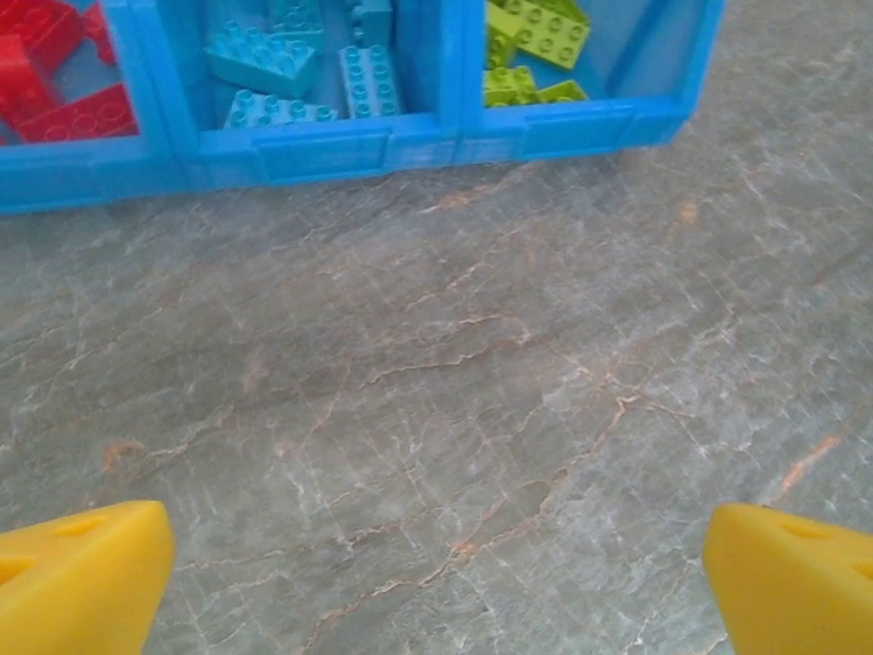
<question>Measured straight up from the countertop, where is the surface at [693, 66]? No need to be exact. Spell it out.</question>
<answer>Eight centimetres</answer>
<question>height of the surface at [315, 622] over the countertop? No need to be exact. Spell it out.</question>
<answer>Zero centimetres</answer>
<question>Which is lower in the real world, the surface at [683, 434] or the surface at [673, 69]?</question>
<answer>The surface at [683, 434]</answer>
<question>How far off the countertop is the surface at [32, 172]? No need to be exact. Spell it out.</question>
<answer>Five centimetres</answer>
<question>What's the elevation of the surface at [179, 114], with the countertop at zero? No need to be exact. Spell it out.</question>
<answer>Seven centimetres</answer>
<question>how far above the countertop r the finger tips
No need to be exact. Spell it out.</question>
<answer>Nineteen centimetres</answer>
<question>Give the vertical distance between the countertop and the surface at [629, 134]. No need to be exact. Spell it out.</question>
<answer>Four centimetres</answer>
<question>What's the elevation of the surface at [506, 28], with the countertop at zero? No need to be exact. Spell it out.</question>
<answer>Three centimetres</answer>
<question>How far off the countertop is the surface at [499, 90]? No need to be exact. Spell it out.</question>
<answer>Two centimetres</answer>
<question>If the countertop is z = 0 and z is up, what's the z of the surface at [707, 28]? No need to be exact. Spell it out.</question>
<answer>Nine centimetres</answer>
